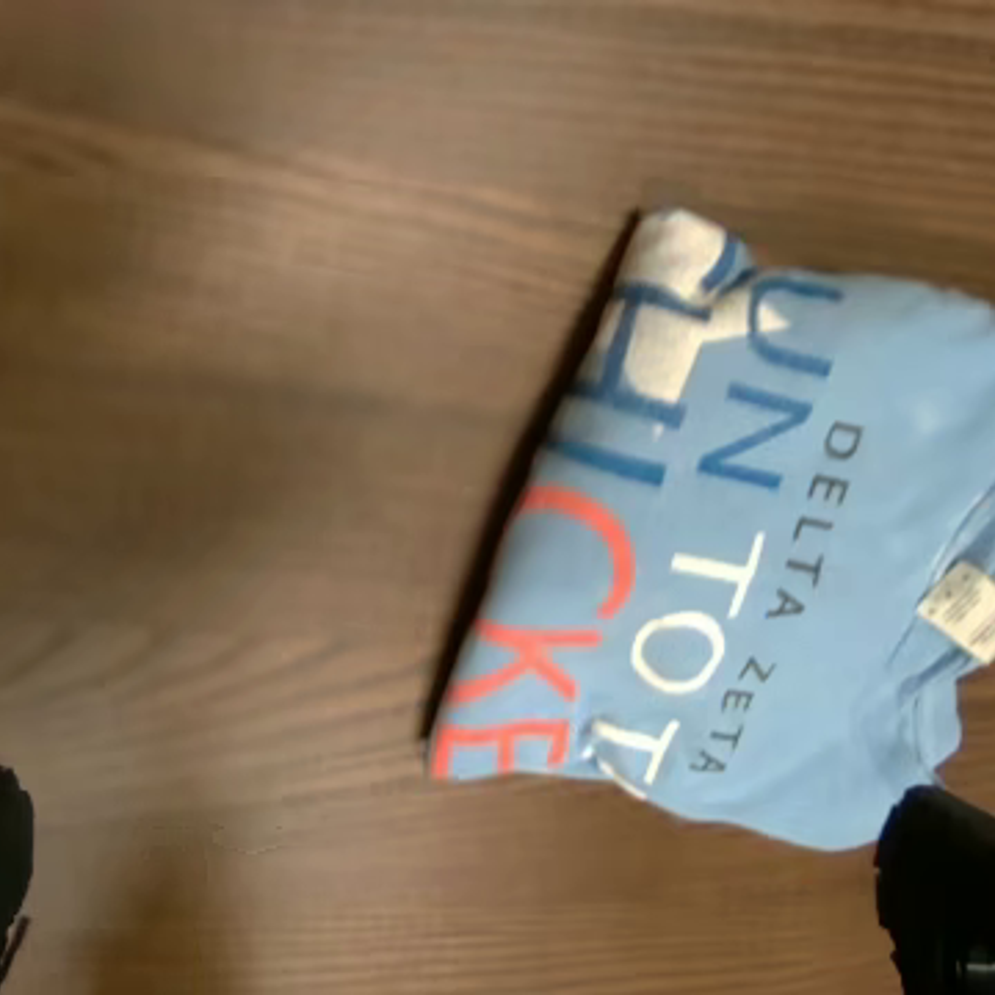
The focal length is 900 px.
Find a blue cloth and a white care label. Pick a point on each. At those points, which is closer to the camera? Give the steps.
Blue cloth: pixel (819, 432), depth ~ 30.4 cm
White care label: pixel (971, 609), depth ~ 33.6 cm
Comparison: 30.4 < 33.6
Closer to the camera: blue cloth
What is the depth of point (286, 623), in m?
0.321
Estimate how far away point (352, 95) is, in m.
0.278
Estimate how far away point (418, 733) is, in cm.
34.8
